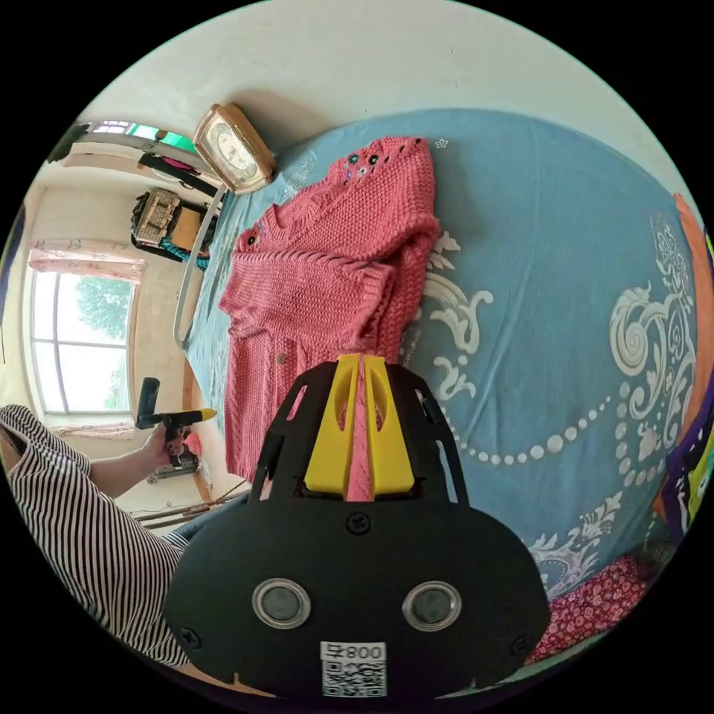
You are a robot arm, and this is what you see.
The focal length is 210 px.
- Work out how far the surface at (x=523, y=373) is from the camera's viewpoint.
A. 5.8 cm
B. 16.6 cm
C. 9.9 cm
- B. 16.6 cm
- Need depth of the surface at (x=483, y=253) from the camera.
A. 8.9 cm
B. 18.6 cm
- B. 18.6 cm
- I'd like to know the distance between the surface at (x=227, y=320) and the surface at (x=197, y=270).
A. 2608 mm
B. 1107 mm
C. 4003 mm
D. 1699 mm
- A. 2608 mm
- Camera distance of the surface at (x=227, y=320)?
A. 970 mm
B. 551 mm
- B. 551 mm
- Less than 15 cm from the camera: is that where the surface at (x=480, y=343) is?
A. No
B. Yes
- A. No
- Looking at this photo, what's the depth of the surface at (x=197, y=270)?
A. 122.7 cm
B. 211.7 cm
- B. 211.7 cm
